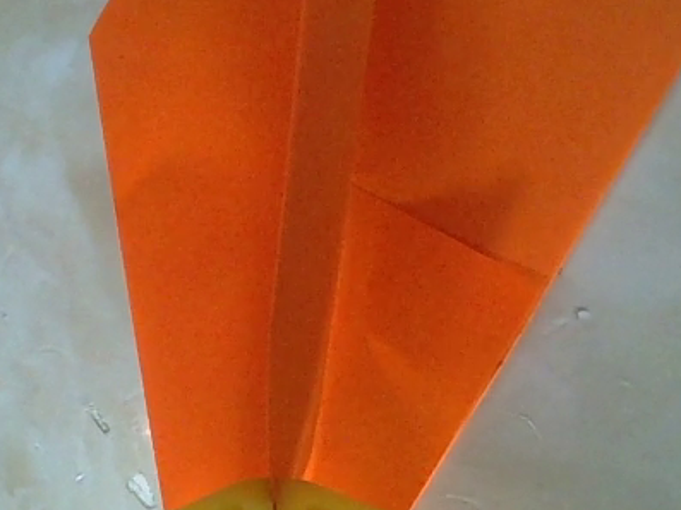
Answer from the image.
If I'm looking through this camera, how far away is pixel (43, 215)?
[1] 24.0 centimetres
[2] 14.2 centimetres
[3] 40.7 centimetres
2
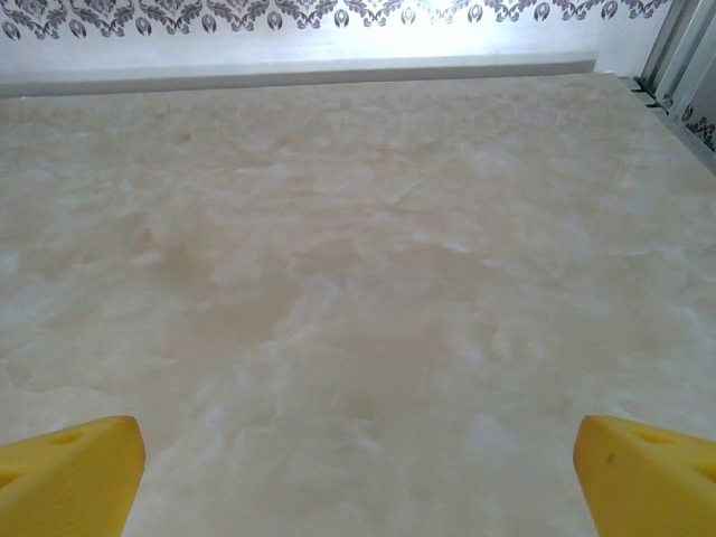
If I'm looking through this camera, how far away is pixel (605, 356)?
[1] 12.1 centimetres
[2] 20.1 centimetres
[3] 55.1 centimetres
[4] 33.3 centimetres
2
